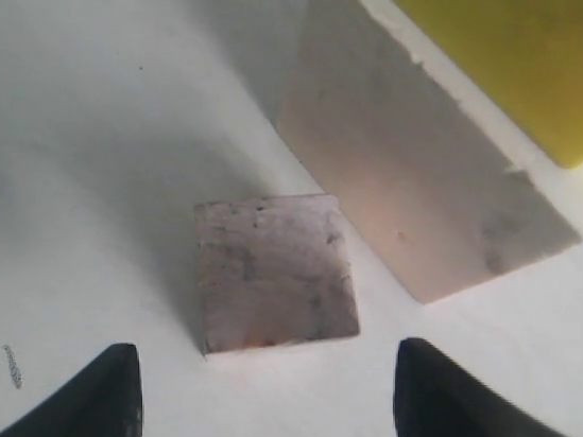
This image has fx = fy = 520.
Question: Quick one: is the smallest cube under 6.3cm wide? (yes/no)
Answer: Yes.

